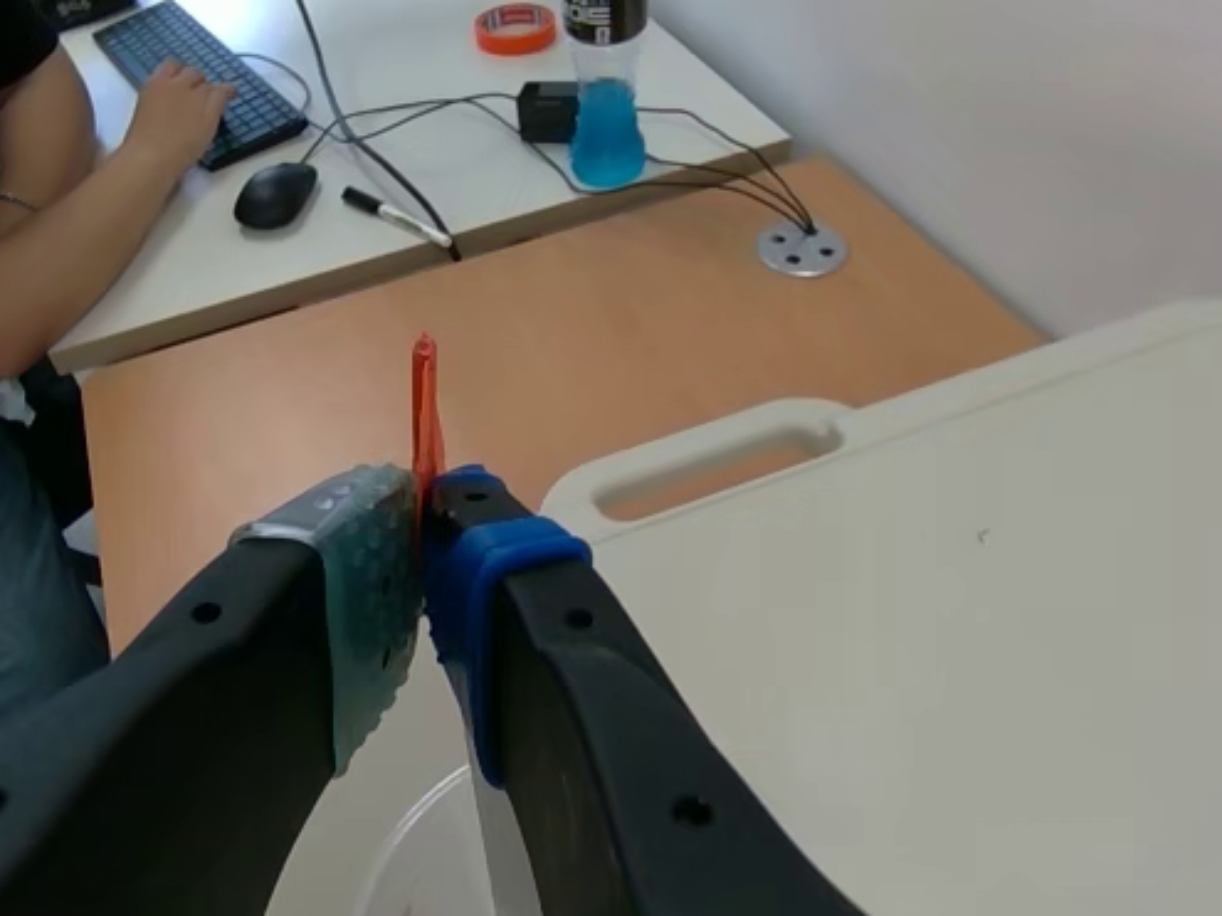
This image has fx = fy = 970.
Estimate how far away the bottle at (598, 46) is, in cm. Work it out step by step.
Physical size ≈ 5.6 cm
Endpoints: (571, 46), (638, 46)
Apparent size = 638 - 571 = 67 px
Distance = focal length * physical size / apparent size = 970 * 5.6 / 67 = 81.1 cm
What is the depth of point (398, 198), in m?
0.901
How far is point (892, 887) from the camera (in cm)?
27.4
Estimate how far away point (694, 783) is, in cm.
6.9
